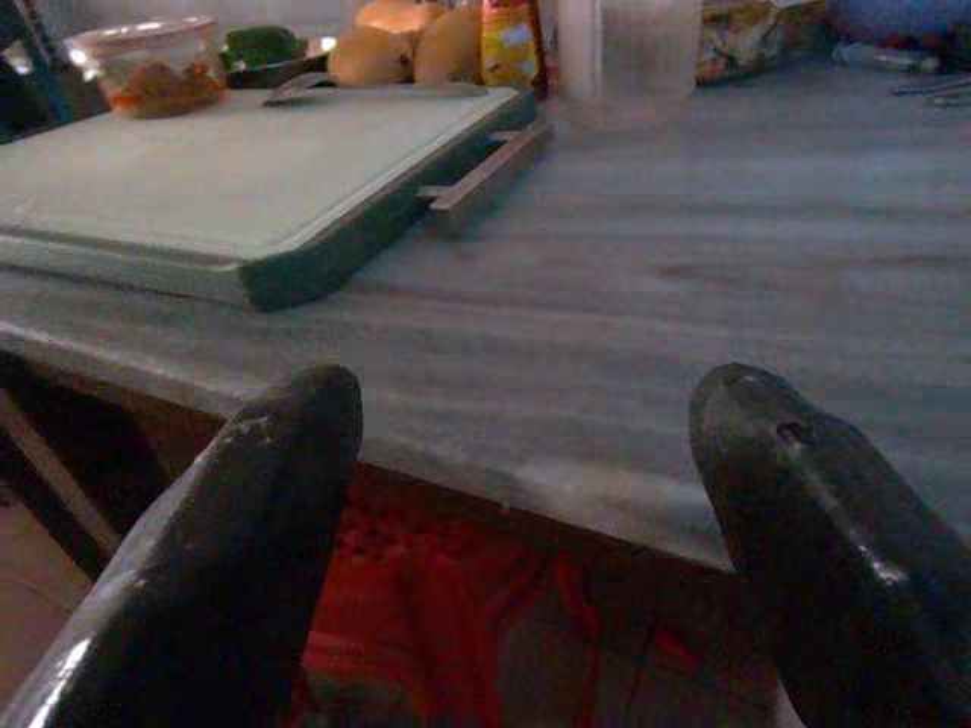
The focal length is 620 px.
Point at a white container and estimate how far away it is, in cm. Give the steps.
Position in the image: (628, 52)
Edge pixels: (559, 62), (695, 62)
Span in the image = 695 - 559 = 136 px
True span ≈ 8.6 cm
Distance from the camera = focal length · true span / span in the image = 620 · 8.6 / 136 = 39.2 cm
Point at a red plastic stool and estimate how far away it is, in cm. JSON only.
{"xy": [422, 595], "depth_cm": 45.2}
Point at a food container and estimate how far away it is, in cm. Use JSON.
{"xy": [157, 67], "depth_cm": 45.8}
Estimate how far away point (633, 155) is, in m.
0.347
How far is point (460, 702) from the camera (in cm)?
51.0
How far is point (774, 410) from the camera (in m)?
0.082
